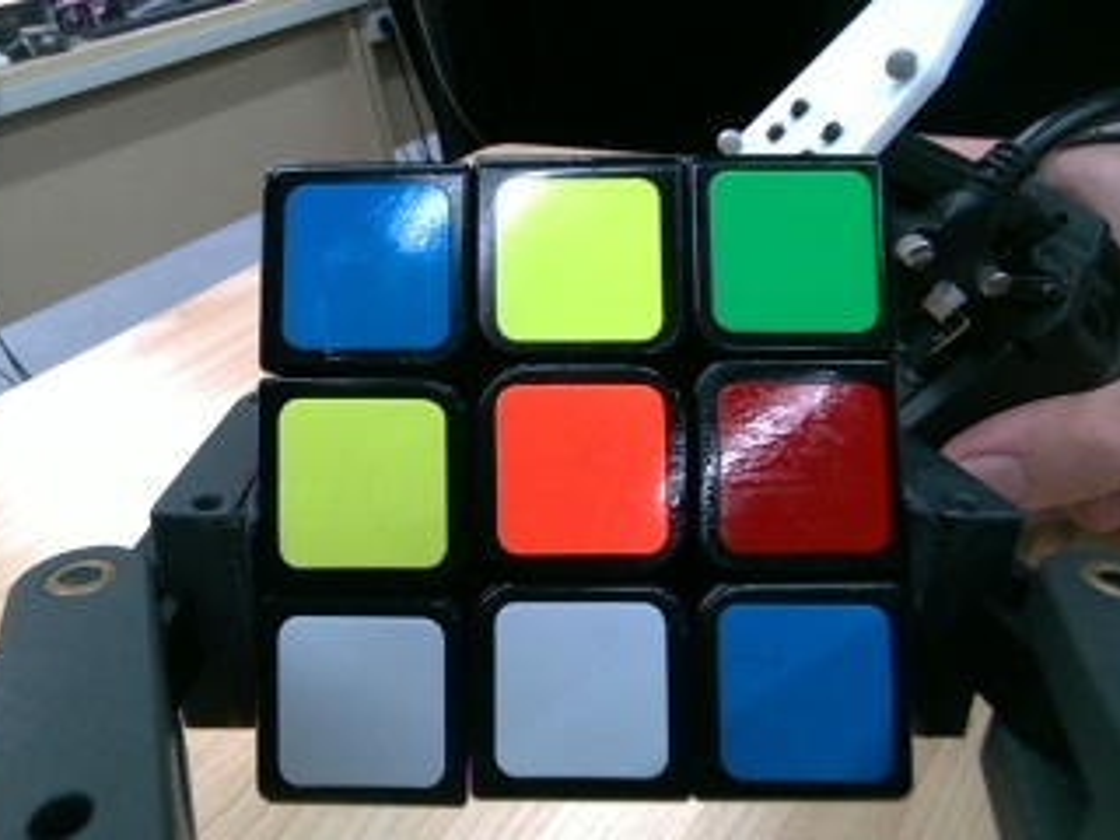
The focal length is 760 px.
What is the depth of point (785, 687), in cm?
7.1
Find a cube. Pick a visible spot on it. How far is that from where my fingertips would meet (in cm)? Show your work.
Where the fingertips would meet: pixel (532, 433), depth ≈ 11.2 cm
Cube: pixel (582, 474), depth ≈ 7.6 cm
Forward = object depth − fingertip depth = 7.6 − 11.2 = -3.6 cm
Right of the fingertips ≈ 0.2 cm
Down from the fingertips ≈ 0.3 cm
Straight-line distance = √(forward² + right² + down²) = √((-3.6)² + 0.2² + 0.3²) = 3.6 cm
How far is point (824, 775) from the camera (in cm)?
7.1
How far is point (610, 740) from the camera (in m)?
0.07
